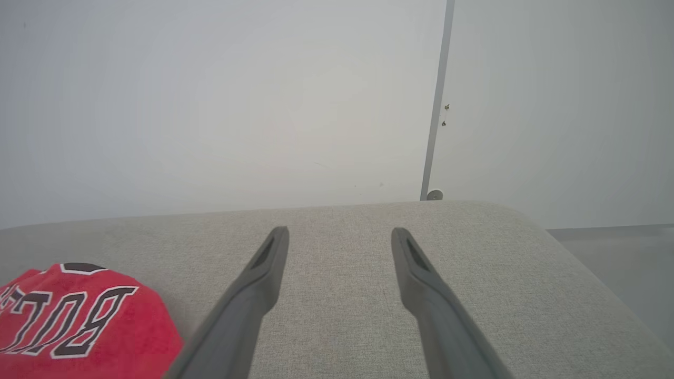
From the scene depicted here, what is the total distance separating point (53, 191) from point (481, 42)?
994 mm

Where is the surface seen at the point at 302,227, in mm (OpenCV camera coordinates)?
(-52, 60, 408)

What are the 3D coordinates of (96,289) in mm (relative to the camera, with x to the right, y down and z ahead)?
(-216, 91, 228)

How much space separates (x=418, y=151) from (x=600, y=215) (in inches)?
24.98

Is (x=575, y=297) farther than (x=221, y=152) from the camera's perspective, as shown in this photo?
No

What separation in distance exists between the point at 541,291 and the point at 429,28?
17.99 inches

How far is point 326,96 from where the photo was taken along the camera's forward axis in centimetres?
52.8

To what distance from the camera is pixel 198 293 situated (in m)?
0.30

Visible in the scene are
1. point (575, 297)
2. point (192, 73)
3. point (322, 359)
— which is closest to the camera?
point (322, 359)

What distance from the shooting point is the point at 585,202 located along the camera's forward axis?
2.380 ft

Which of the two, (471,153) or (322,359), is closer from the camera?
(322,359)

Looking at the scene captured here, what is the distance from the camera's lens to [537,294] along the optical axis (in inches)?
11.38

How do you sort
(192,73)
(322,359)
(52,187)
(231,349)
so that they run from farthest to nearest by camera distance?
(52,187)
(192,73)
(322,359)
(231,349)

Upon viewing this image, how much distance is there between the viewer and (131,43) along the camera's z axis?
45.6 cm

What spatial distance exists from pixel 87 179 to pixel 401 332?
0.72 meters

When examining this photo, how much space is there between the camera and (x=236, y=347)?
0.07 m

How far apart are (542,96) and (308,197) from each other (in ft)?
1.91

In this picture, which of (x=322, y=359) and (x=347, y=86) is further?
(x=347, y=86)

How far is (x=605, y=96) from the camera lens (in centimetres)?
58.1

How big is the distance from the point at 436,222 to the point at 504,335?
0.606 feet

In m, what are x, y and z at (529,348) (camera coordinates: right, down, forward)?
(0.179, 0.148, 0.237)

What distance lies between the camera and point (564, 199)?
717 millimetres

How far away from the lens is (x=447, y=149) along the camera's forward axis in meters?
0.64
